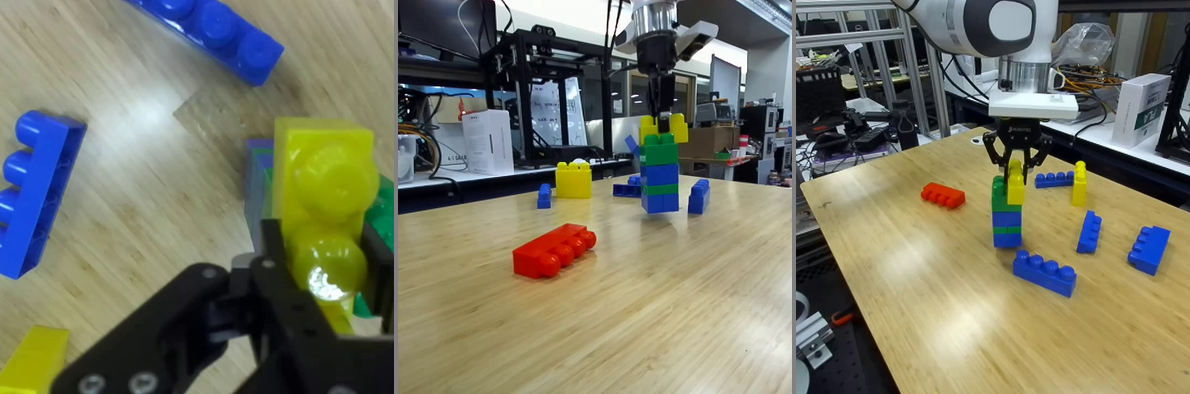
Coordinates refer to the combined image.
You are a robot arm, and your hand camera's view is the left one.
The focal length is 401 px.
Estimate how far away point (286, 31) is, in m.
0.309
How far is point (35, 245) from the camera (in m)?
0.325
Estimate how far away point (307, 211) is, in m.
0.147
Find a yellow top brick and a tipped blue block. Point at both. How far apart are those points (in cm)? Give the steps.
Yellow top brick: pixel (325, 210), depth ≈ 14.2 cm
Tipped blue block: pixel (35, 192), depth ≈ 29.1 cm
Difference in the image plane ≈ 18.1 cm
Depth difference = 29.1 - 14.2 = 14.9 cm
Distance = √(difference in the image plane² + depth difference²) = √(18.1² + 14.9²) = 23.4 cm
